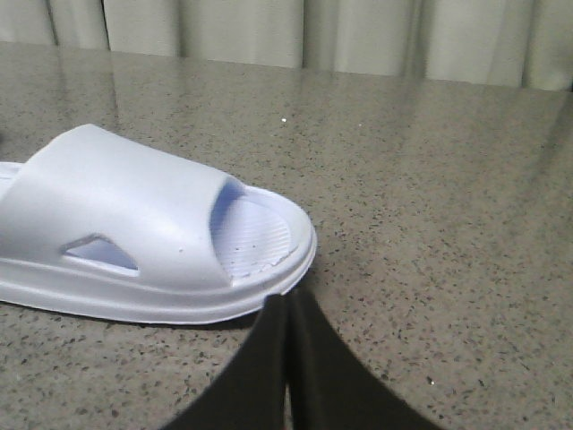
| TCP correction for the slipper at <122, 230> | left by 67 millimeters, up by 0 millimeters |
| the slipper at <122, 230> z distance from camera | 175 millimeters |
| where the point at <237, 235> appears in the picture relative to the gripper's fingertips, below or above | above |
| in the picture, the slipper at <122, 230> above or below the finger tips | above |
